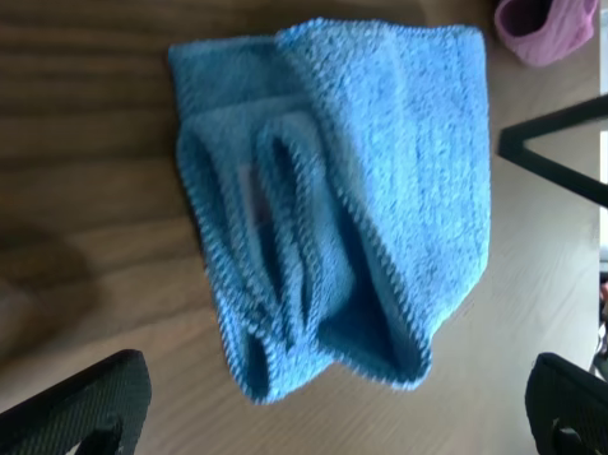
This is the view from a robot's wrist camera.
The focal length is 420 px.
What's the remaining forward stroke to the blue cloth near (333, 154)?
48 mm

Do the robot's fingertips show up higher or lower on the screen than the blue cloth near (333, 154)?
lower

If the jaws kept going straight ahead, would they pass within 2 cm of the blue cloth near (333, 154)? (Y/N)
N

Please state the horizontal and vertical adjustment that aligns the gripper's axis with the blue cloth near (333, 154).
right: 1 mm / up: 38 mm

